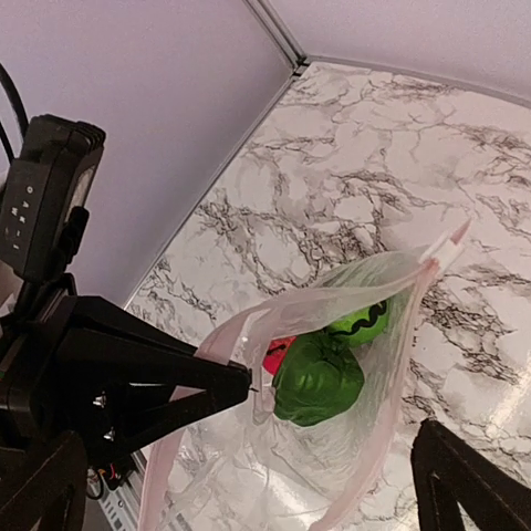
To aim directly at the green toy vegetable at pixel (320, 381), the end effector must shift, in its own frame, down.
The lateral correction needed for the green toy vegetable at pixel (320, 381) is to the right.
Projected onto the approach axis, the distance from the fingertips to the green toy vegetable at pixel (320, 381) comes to 17.0 centimeters.
